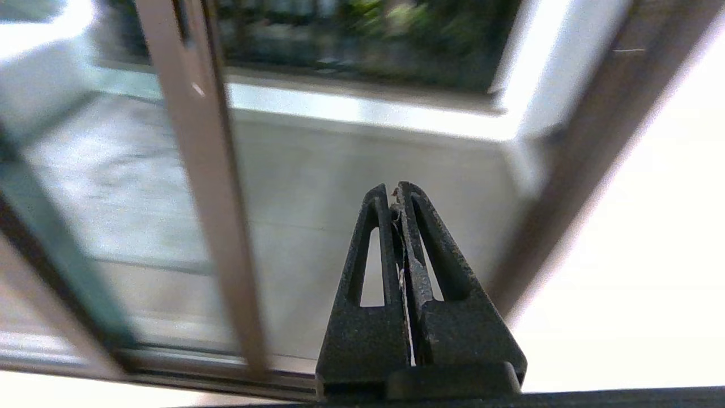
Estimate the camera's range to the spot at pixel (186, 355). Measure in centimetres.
Approx. 116.4cm
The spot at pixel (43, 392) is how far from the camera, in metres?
Approx. 1.156m
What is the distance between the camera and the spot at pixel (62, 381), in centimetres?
Approx. 117.9cm
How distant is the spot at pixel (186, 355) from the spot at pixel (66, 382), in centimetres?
Approx. 40.9cm
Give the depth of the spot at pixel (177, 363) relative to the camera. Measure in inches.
Approx. 46.3in
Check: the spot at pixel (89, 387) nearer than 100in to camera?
Yes
